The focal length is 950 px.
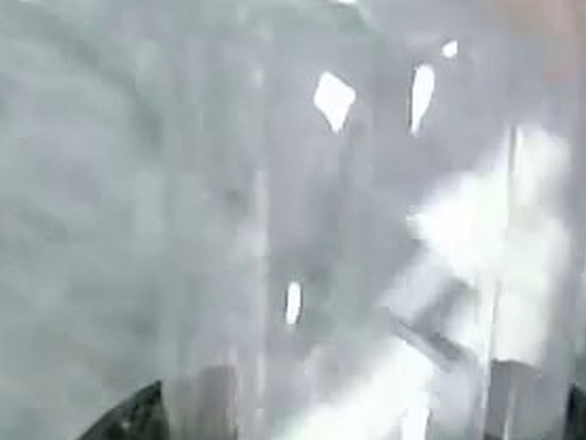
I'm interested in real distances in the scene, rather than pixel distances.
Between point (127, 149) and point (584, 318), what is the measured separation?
0.369 ft

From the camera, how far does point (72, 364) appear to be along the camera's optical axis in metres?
0.221

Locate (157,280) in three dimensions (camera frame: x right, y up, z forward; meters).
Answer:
(-0.030, -0.014, 0.219)

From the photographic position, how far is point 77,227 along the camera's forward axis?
8.64 inches

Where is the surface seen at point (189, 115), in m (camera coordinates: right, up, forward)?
(-0.023, 0.023, 0.216)

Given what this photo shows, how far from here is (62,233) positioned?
0.220 meters

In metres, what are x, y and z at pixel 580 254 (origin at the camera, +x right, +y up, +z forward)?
(0.067, -0.008, 0.218)

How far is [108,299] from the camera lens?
0.220m

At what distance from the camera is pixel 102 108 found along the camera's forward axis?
0.716ft

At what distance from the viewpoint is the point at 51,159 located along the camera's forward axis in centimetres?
21.9

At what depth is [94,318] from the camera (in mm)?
220

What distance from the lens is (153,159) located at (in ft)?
0.716

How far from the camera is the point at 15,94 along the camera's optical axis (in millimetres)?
218
